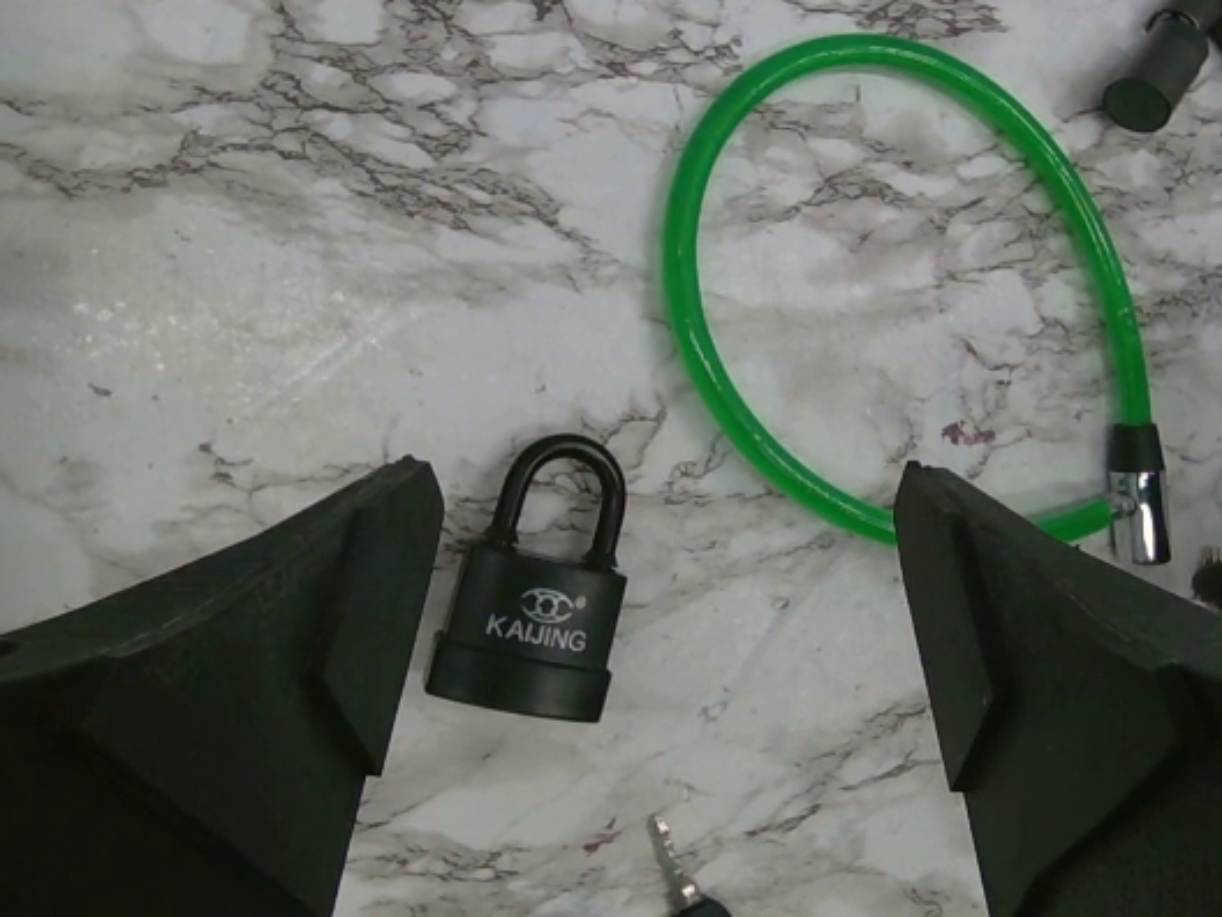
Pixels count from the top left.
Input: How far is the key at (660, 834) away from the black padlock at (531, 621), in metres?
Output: 0.103
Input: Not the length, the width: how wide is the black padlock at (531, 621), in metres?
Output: 0.051
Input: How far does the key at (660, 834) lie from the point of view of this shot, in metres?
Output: 0.322
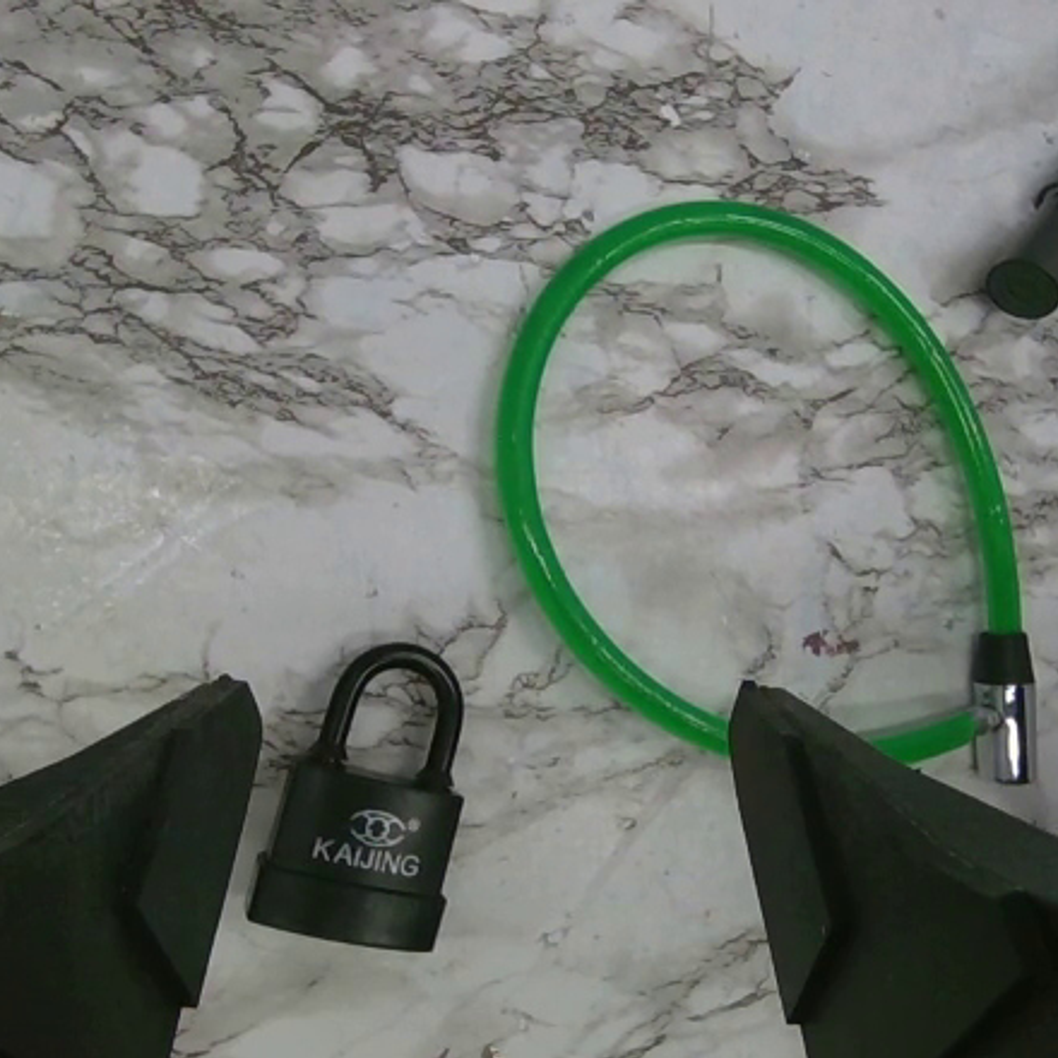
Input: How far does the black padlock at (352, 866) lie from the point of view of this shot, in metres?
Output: 0.273
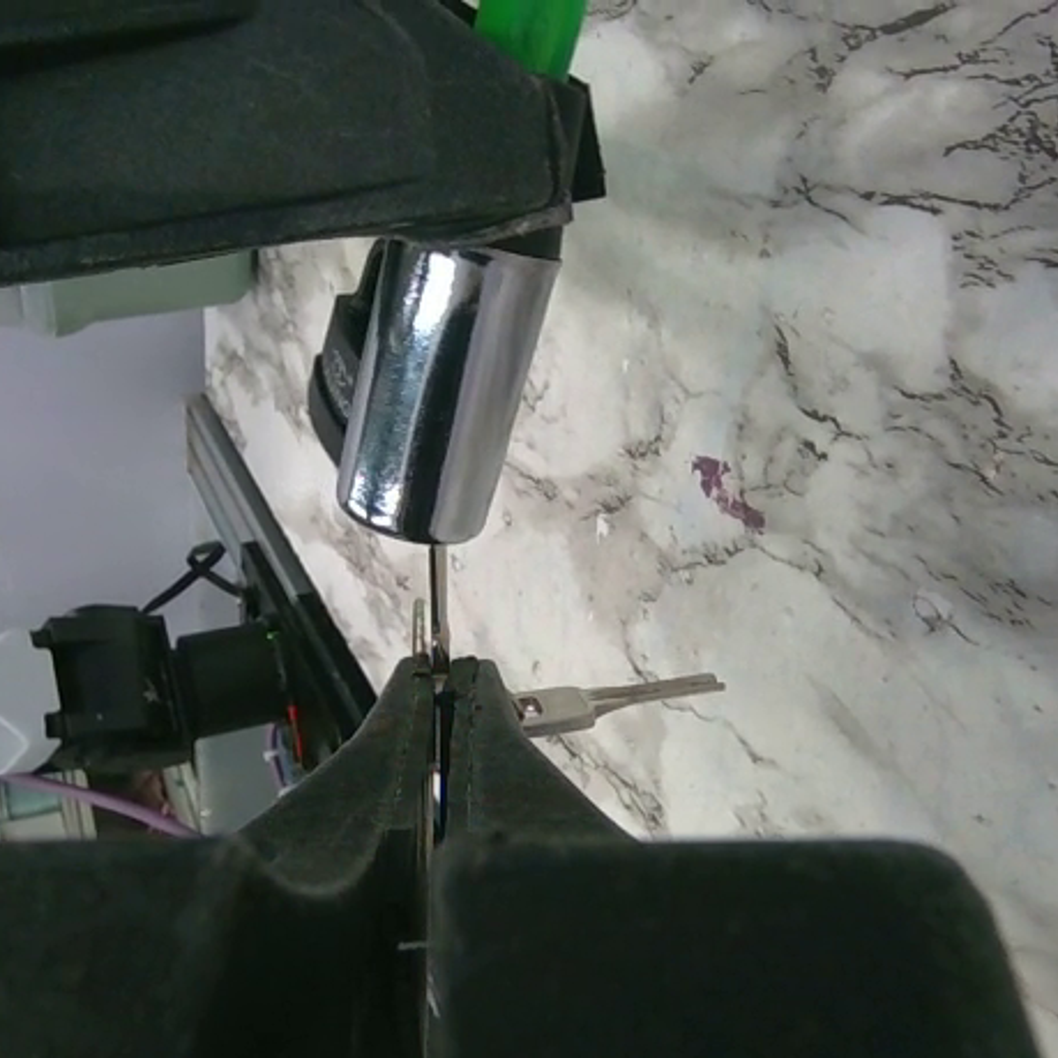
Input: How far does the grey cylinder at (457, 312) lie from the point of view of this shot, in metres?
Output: 0.108
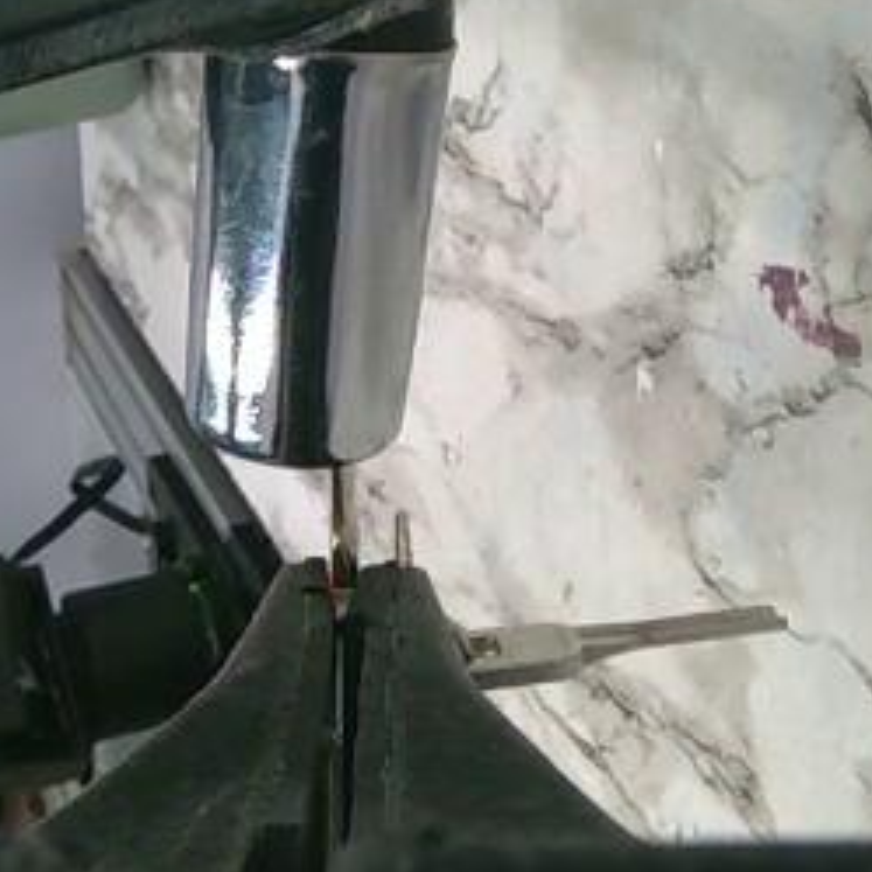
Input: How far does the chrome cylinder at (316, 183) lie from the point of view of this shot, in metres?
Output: 0.115
